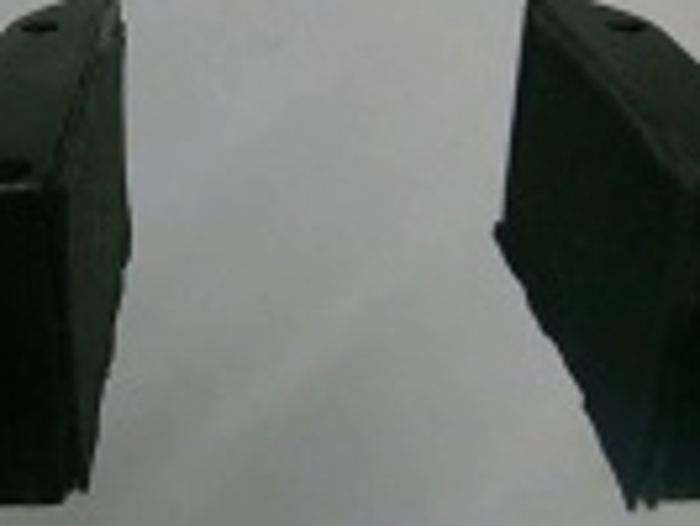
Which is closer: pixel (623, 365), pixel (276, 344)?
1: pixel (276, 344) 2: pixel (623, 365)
2
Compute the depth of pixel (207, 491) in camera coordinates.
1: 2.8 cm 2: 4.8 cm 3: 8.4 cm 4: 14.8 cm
4
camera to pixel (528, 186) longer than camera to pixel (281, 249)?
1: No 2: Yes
1
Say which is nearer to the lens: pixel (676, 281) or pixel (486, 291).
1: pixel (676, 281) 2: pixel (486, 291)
1
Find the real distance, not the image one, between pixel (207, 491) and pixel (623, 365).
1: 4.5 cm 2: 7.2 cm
2
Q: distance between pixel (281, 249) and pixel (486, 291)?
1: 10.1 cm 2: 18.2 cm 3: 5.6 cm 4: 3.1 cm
4
